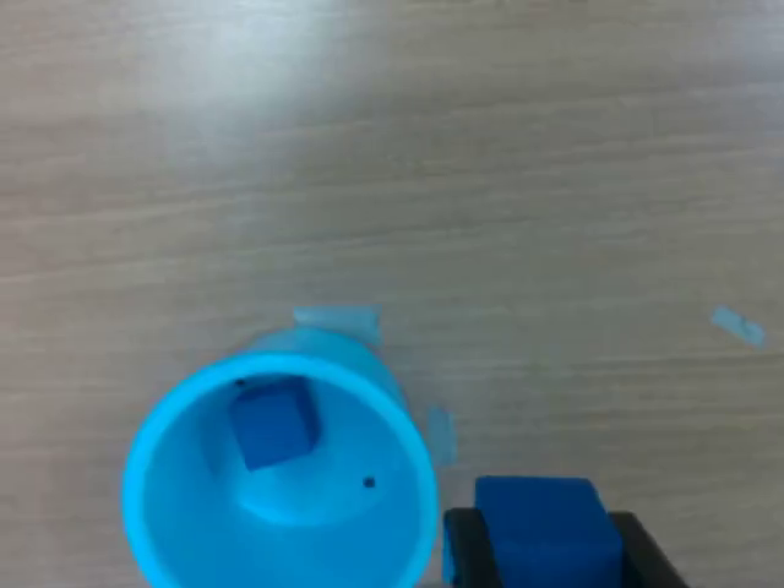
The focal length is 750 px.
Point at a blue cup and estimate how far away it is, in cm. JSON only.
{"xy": [341, 515], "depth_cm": 31.1}
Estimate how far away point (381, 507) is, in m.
0.30
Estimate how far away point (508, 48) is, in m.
0.28
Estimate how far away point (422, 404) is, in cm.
30.8
